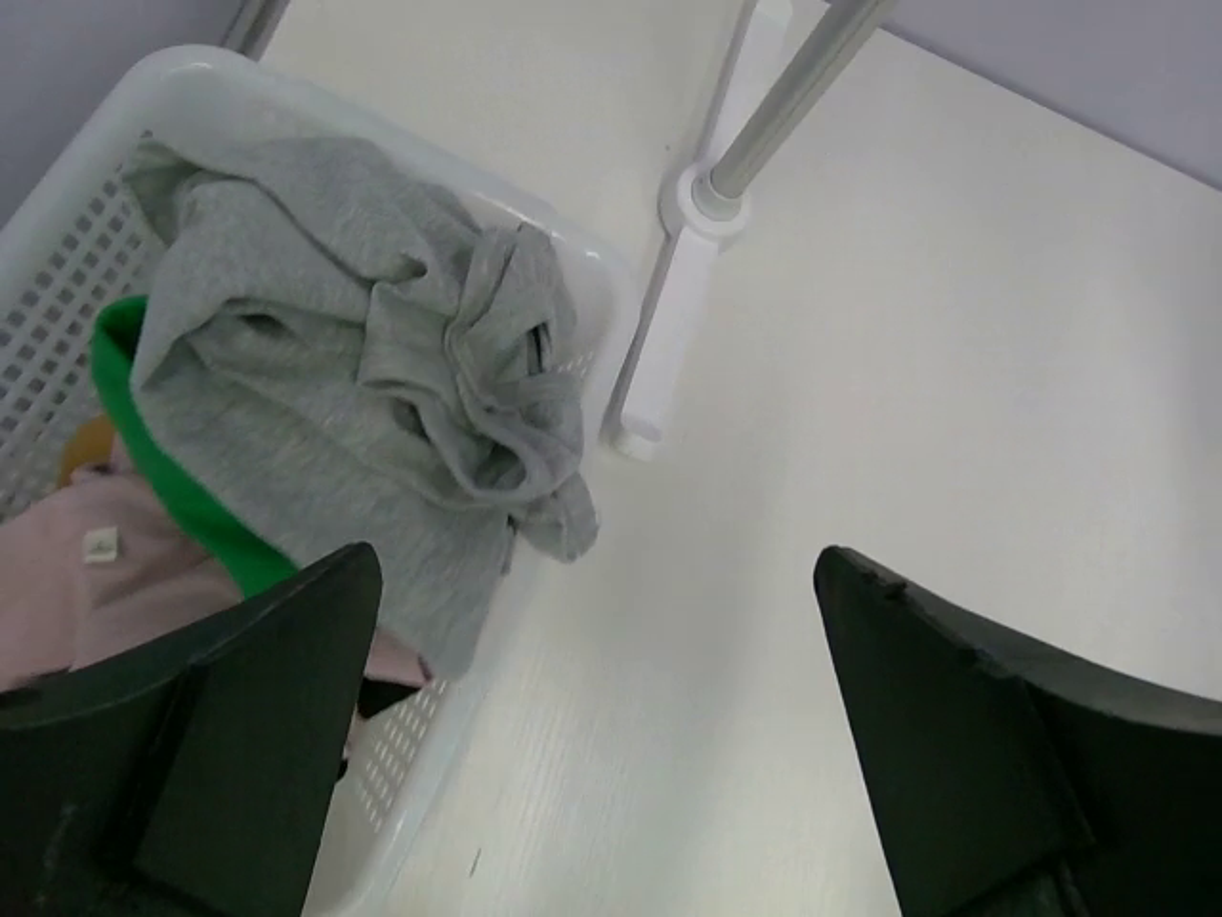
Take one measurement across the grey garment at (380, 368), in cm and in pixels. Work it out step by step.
Real size ≈ 24.9 cm
Edge pixels: (128, 174), (594, 533)
Apparent size = √((594 − 128)² + (533 − 174)²) = 588 px
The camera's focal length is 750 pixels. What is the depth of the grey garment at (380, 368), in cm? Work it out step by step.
Distance = focal length × real size / apparent size = 750 × 24.9 / 588 = 31.8 cm
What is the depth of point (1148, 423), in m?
0.586
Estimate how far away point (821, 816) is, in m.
0.458
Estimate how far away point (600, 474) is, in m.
0.468
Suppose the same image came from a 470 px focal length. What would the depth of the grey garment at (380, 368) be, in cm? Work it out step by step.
Distance = focal length × real size / apparent size = 470 × 24.9 / 588 = 19.9 cm
